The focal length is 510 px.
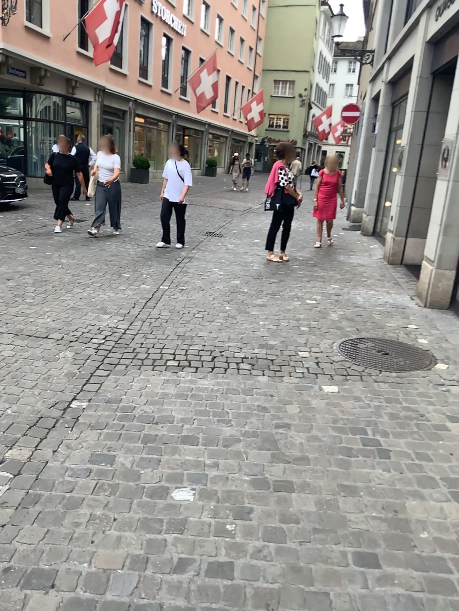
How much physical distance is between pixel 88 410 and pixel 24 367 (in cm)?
73

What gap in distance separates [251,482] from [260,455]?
0.22 metres

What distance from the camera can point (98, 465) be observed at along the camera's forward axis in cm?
232

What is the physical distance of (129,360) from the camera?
352 centimetres

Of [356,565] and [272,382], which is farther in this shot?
[272,382]

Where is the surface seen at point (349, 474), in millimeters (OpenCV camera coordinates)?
(560, 821, 2361)

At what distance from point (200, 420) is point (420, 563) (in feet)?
4.26

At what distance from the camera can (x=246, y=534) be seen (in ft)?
6.35

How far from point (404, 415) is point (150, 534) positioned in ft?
5.58

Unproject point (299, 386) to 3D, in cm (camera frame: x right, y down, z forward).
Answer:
(45, 57, 328)

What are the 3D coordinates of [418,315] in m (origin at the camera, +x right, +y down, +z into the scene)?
(1.86, 0.16, 4.98)

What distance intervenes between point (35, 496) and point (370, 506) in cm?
140

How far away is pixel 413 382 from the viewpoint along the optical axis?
11.3ft

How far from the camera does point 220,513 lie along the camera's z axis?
6.72 feet

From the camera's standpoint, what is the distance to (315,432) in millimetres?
2719

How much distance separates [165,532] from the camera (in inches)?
75.7

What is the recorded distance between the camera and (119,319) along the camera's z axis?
14.2ft

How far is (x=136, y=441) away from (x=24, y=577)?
91 cm

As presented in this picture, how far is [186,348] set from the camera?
149 inches
